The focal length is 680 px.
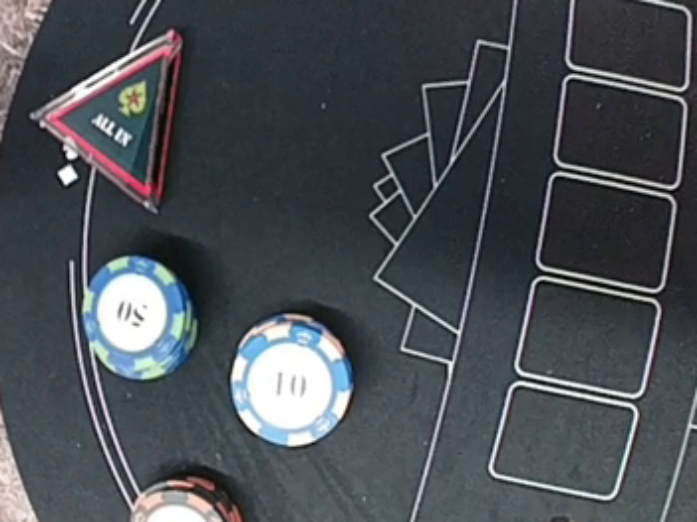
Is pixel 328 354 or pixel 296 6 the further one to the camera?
pixel 296 6

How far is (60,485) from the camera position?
9.63 inches

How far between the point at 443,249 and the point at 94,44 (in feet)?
0.534

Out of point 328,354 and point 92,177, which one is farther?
point 92,177

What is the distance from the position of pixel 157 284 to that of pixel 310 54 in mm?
100

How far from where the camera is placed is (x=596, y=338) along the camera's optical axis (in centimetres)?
21.8

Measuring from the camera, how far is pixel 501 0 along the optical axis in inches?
9.08

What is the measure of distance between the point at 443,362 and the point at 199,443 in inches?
3.62

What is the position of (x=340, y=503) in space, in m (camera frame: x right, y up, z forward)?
(-0.001, -0.084, 0.227)

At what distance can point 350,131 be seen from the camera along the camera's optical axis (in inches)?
9.31

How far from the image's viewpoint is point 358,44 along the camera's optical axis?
9.37 inches

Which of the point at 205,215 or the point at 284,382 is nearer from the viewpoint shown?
the point at 284,382

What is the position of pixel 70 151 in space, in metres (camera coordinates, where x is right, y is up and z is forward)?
(-0.111, 0.044, 0.254)

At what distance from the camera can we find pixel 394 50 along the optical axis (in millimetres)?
236

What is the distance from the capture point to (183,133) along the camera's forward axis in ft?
0.809

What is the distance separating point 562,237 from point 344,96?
0.297 ft

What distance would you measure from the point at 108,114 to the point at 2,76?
68mm

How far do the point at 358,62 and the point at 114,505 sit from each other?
190 mm

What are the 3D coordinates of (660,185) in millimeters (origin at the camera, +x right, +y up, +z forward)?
(108, 25, 218)

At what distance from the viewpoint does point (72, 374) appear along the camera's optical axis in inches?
9.73

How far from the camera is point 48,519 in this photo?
0.802ft
